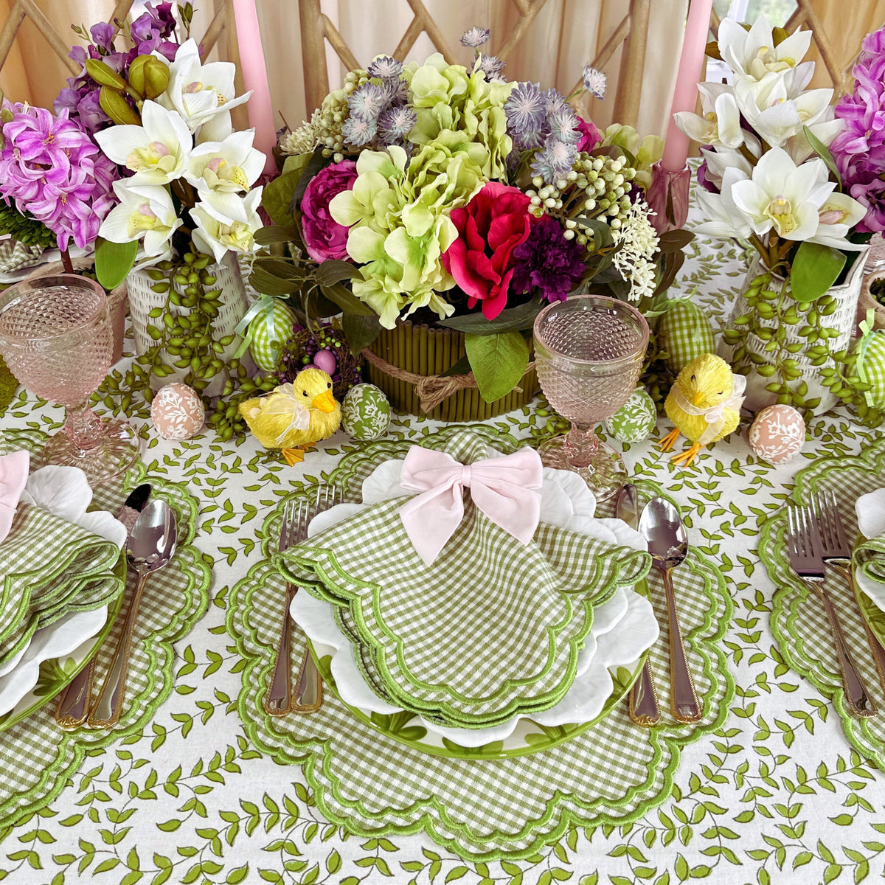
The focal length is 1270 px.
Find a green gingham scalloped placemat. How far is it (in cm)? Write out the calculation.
Pixel: (478, 788)
Opposite edges: (240, 714), (715, 729)
Span in the image = √((715 - 240)² + (729 - 714)²) = 475 px
Real span ≈ 34.7 cm
Distance = focal length × real span / span in the image = 1270 × 34.7 / 475 = 92.8 cm
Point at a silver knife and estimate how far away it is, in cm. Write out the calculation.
Pixel: (644, 682)
Opposite edges: (627, 484), (646, 726)
Span in the image = √((646 - 627)² + (726 - 484)²) = 243 px
Real span ≈ 18.5 cm
Distance = focal length × real span / span in the image = 1270 × 18.5 / 243 = 96.7 cm
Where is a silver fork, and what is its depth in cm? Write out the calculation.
Pixel: (282, 667)
Opposite edges: (289, 711), (318, 487)
Span in the image = √((318 - 289)² + (711 - 487)²) = 226 px
Real span ≈ 17.3 cm
Distance = focal length × real span / span in the image = 1270 × 17.3 / 226 = 97.2 cm
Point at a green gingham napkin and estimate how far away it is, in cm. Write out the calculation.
Pixel: (462, 609)
Opposite edges: (284, 574), (592, 622)
Span in the image = √((592 - 284)² + (622 - 574)²) = 312 px
Real span ≈ 23.1 cm
Distance = focal length × real span / span in the image = 1270 × 23.1 / 312 = 94.0 cm
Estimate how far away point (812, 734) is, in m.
0.958
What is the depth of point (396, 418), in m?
1.243
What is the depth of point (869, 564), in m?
0.999
